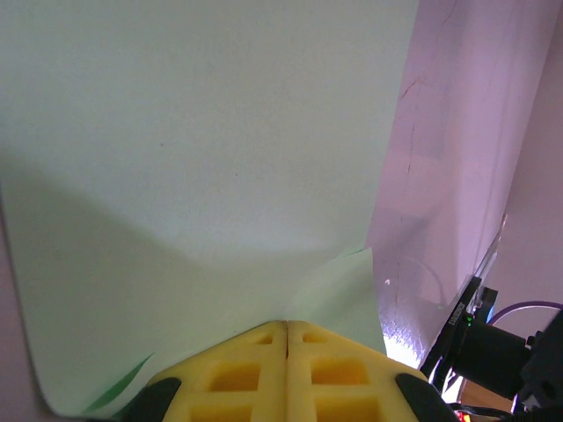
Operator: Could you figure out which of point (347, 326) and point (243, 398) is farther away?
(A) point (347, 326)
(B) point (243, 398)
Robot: (A)
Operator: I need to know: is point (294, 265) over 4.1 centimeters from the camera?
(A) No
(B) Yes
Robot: (B)
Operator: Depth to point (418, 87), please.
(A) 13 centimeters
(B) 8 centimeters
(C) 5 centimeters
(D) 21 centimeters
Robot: (A)
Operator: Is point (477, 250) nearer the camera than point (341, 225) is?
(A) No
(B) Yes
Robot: (A)
